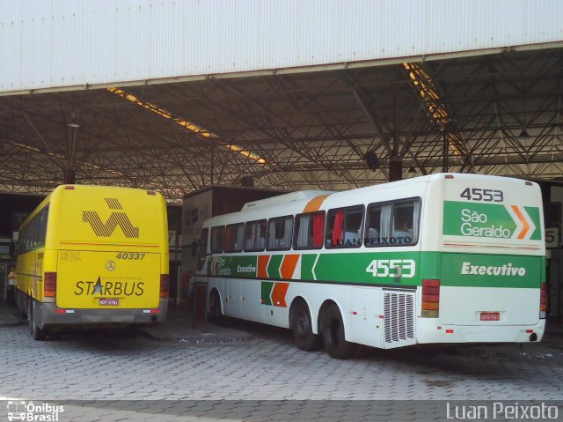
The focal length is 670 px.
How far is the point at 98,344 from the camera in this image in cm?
1273

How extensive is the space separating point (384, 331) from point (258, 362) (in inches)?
88.8

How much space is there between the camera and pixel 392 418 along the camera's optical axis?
273 inches

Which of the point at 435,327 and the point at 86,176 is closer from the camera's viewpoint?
the point at 435,327

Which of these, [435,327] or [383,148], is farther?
[383,148]

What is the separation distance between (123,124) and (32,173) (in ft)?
54.8

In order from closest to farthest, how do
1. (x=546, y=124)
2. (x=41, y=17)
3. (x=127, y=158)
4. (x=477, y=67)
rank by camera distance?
(x=41, y=17)
(x=477, y=67)
(x=546, y=124)
(x=127, y=158)

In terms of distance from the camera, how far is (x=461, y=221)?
9.47 m

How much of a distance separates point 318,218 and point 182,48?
541 cm

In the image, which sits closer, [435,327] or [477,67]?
[435,327]

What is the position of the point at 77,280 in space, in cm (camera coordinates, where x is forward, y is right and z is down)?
(1139, -345, 118)

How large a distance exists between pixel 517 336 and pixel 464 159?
931 inches

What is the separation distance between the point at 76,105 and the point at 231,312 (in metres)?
9.03

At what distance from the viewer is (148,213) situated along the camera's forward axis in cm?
1218

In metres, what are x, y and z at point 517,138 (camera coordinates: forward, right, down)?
(29.02, 10.19, -3.11)

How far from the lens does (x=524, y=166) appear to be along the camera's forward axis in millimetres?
37969

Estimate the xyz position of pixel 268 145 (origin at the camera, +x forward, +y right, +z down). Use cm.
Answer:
(3466, -66, -335)

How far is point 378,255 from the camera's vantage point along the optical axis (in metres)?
10.4

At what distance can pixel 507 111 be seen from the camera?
954 inches

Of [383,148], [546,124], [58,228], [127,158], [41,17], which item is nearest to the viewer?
[58,228]

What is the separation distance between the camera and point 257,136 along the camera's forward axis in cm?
3148

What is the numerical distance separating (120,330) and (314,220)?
209 inches

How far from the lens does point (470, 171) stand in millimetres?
34375
